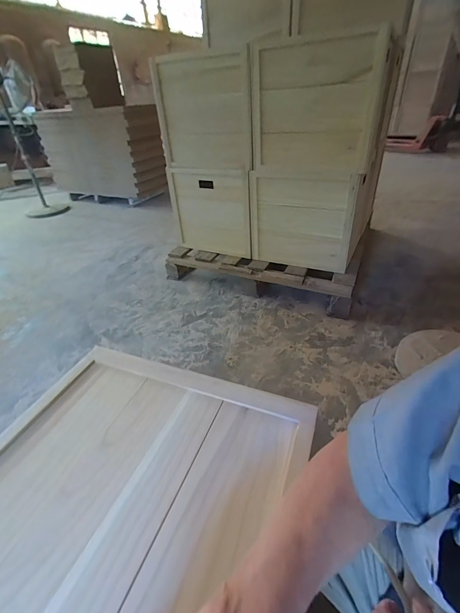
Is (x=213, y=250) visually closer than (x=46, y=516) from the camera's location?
No

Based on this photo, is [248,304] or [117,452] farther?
[248,304]

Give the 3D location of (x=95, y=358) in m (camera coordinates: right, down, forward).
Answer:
(-0.273, 0.106, 0.616)

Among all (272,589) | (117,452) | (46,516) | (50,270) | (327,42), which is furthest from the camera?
(50,270)

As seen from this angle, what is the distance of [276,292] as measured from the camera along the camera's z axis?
1.614 metres

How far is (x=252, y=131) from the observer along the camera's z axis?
4.290 feet

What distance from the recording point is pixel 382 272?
1.727 m

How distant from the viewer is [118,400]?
0.528 metres

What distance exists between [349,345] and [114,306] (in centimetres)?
125.1

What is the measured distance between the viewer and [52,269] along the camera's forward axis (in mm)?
2177

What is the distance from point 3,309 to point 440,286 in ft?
8.378

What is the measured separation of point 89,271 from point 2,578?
6.695 feet

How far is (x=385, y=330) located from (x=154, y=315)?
1147 millimetres

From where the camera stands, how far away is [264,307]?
158.3 cm

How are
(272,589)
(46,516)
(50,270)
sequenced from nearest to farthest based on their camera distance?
(272,589) < (46,516) < (50,270)

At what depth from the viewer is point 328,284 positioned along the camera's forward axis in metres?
1.467

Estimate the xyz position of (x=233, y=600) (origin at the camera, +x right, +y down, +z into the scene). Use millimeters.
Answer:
(3, 212, 219)

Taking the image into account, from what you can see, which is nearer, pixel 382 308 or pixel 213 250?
pixel 382 308

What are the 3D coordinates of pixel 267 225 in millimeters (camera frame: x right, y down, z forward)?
(198, -433, 1621)

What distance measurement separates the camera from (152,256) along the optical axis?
2224 mm

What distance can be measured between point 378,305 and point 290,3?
136.8cm

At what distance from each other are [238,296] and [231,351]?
0.428 m

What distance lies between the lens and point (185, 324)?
153.3 centimetres
